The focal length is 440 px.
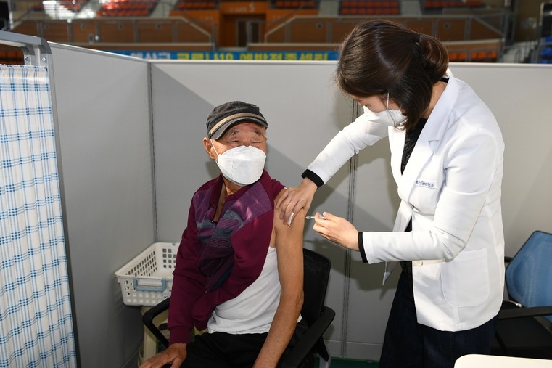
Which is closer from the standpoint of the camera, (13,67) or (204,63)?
(13,67)

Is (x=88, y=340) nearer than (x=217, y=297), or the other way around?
(x=217, y=297)

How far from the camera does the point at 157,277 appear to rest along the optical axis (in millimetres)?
2030

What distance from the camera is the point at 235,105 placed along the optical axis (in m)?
1.54

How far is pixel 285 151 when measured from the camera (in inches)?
91.6

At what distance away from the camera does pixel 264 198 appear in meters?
1.56

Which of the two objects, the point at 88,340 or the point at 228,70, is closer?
the point at 88,340

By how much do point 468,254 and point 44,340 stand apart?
1489mm

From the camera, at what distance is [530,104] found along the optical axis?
211 cm

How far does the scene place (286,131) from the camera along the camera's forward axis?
2.31 meters

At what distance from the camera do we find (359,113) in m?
2.25

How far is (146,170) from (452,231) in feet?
5.56

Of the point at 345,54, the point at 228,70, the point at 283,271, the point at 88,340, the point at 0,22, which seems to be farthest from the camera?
the point at 0,22

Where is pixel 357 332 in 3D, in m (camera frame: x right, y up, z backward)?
(0.47, -0.85, -2.46)

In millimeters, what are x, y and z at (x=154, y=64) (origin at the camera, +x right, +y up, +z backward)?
(-630, 619, -2338)

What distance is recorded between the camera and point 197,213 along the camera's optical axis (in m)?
1.70

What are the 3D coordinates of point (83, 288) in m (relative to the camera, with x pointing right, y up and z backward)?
(-0.80, -0.44, -1.84)

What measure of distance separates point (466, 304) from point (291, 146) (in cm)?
126

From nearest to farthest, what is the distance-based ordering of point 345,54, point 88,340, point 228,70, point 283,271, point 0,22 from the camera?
point 345,54
point 283,271
point 88,340
point 228,70
point 0,22

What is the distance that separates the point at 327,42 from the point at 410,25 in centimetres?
187

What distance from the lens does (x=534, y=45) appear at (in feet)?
31.6

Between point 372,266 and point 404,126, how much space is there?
4.27ft

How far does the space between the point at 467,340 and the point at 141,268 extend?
64.3 inches
